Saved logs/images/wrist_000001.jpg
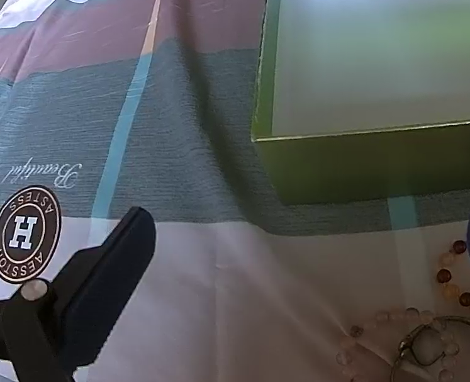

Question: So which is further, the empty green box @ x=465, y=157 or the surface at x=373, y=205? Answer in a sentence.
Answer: The surface at x=373, y=205 sits farther back.

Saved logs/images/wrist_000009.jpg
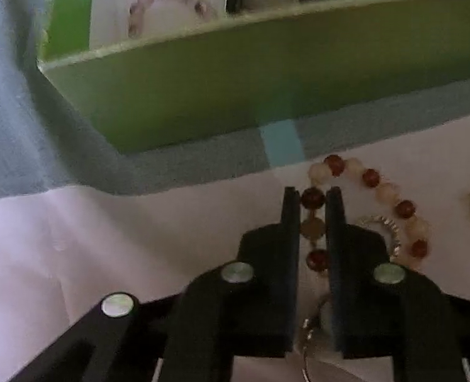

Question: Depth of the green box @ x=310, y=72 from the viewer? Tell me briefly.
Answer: About 4.9 in from the camera.

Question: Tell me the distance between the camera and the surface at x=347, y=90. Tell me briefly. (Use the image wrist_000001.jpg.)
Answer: Close to 9.9 in.

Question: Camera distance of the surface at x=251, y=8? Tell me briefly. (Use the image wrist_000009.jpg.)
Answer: 6.8 in from the camera.

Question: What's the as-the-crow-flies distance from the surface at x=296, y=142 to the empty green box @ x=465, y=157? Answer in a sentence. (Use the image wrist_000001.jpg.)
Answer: It's about 3.4 in.

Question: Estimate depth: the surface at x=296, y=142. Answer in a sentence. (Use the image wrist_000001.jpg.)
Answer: It's 6.5 in away.

